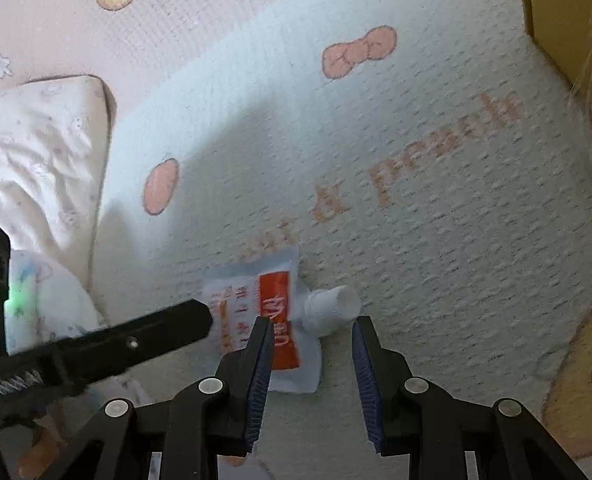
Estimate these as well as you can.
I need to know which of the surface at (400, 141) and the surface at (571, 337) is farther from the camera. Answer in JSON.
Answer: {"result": "surface at (400, 141)"}
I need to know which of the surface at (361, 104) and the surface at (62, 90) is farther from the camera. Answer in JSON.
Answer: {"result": "surface at (62, 90)"}
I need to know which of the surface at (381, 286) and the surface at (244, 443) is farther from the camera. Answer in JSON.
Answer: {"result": "surface at (381, 286)"}
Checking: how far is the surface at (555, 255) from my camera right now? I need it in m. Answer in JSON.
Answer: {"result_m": 0.100}
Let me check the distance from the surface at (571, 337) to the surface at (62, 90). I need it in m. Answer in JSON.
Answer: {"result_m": 0.571}
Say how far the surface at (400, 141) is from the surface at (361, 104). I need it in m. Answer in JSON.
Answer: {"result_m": 0.038}
